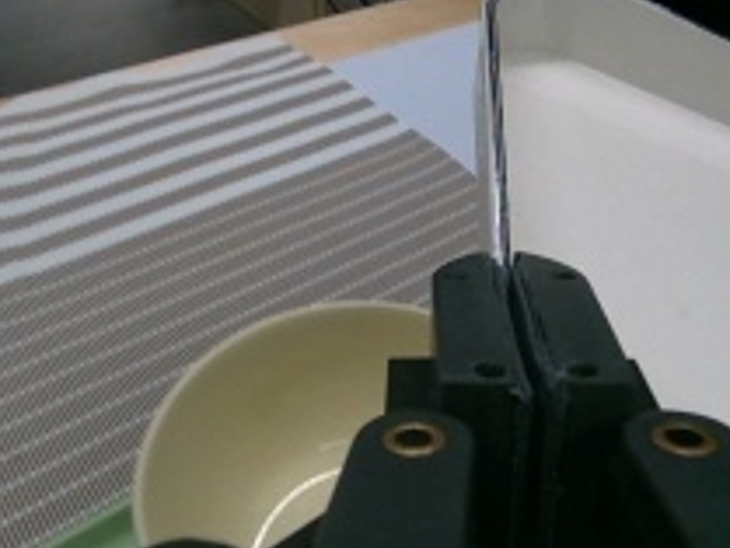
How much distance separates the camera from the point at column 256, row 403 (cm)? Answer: About 24.4 cm.
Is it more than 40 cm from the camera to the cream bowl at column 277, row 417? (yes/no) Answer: No.
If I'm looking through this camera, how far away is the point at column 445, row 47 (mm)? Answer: Approximately 537 mm.
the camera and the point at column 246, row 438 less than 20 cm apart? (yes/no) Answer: No.
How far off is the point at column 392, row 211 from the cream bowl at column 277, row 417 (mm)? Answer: It comes to 170 mm.
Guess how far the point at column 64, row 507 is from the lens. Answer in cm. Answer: 26.3 cm from the camera.
